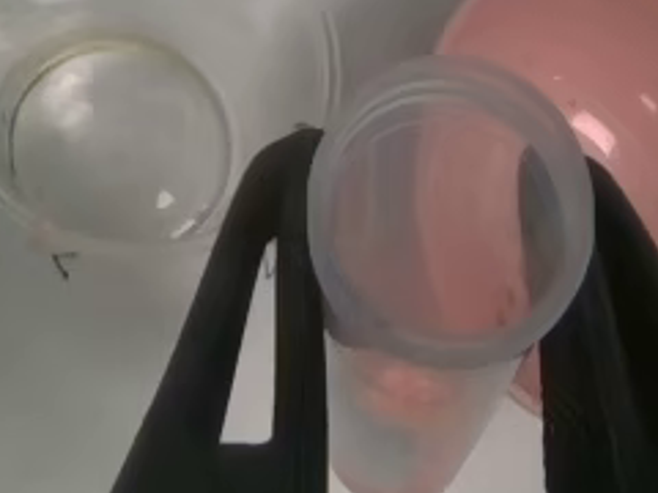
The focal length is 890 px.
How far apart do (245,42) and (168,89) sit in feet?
0.098

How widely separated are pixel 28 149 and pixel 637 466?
22.5 centimetres

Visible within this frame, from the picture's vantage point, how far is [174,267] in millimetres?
275

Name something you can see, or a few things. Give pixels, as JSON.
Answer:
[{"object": "beaker", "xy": [132, 53]}]

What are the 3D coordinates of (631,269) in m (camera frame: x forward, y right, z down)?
(0.096, 0.033, 0.002)

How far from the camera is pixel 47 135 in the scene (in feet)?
0.873

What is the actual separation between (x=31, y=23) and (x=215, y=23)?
56 millimetres

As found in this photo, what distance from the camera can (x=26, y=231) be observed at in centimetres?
26.2

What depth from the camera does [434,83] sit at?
4.11 inches

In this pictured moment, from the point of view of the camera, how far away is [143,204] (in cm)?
27.2

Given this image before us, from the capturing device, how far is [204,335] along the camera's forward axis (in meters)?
0.093

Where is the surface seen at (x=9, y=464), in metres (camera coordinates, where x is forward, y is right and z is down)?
(0.259, -0.091, 0.062)

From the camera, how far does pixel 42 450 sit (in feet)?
0.858

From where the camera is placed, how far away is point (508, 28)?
0.266 m
